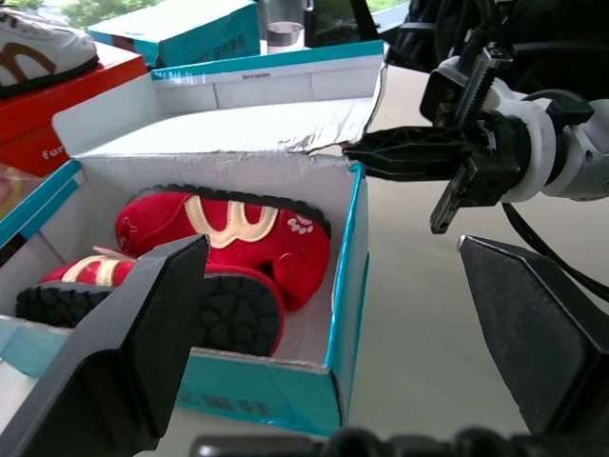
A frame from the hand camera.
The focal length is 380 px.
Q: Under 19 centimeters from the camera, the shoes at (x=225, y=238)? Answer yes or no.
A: no
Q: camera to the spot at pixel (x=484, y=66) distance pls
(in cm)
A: Estimated at 20.8 centimeters.
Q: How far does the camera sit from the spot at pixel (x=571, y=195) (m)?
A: Around 0.242 meters.
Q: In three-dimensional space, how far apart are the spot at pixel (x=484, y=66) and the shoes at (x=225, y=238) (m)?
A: My estimate is 0.189 meters.
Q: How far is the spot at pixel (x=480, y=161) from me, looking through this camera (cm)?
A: It's 21.7 centimeters away.
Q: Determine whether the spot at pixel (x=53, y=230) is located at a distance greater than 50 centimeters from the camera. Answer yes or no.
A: no
